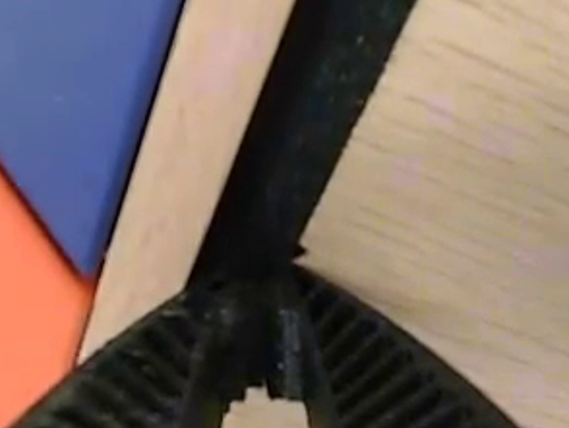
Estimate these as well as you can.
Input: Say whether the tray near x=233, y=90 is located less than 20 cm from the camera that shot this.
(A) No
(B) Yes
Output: (B)
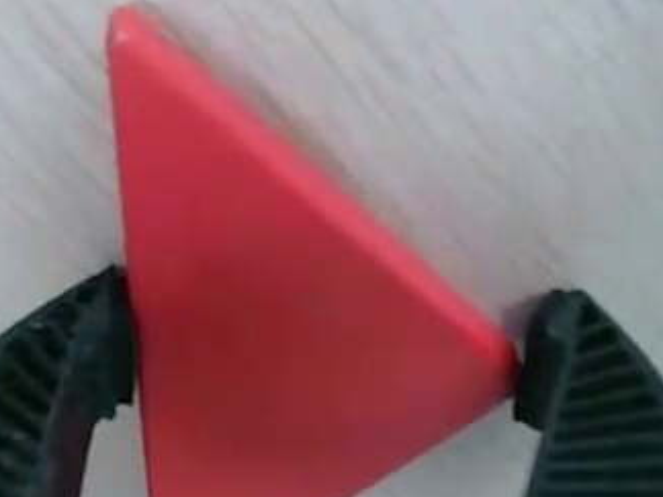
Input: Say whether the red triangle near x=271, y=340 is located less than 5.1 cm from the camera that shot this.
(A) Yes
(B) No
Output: (B)
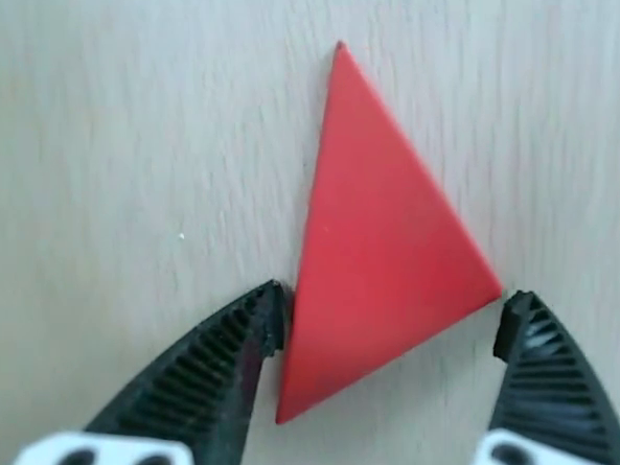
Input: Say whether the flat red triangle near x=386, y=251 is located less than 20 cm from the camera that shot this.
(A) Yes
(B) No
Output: (A)
